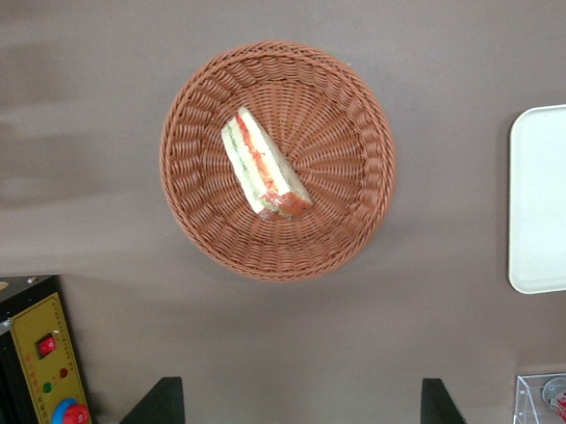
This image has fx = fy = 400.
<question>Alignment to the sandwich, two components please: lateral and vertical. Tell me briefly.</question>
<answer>Just 5.3 centimeters to the left and 7.4 centimeters up.</answer>
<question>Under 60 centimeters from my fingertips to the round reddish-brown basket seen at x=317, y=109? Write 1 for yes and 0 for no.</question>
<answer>1</answer>
